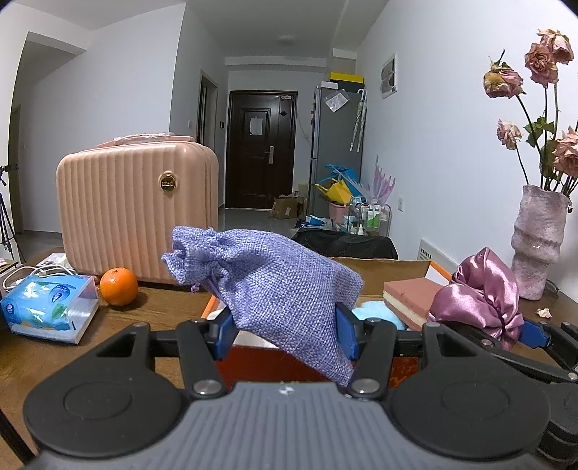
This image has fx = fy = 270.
Question: Camera-to-spot at (x=290, y=97) range?
1. 102.3 inches
2. 165.6 inches
3. 63.2 inches
4. 267.9 inches
Answer: 2

Question: Give me the range from the camera to the spot at (x=216, y=182).
1. 10.5 inches
2. 3.3 inches
3. 5.9 inches
4. 18.7 inches
Answer: 4

Question: Report the depth value at the spot at (x=495, y=292).
1. 3.0 inches
2. 5.7 inches
Answer: 2

Question: For my depth test, please say which of the spot at (x=238, y=371) and the spot at (x=362, y=156) is the farther object.
1. the spot at (x=238, y=371)
2. the spot at (x=362, y=156)
Answer: 2

Question: Estimate the camera's range to the spot at (x=208, y=66).
1. 171.2 inches
2. 85.0 inches
3. 120.6 inches
Answer: 3

